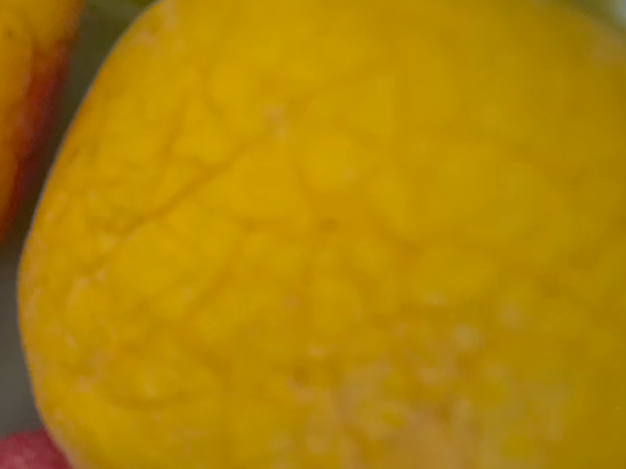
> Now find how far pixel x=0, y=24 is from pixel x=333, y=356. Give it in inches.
approximately 2.1 inches
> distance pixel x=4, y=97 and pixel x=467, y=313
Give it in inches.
approximately 2.2 inches
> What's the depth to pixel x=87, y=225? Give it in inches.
approximately 2.4 inches
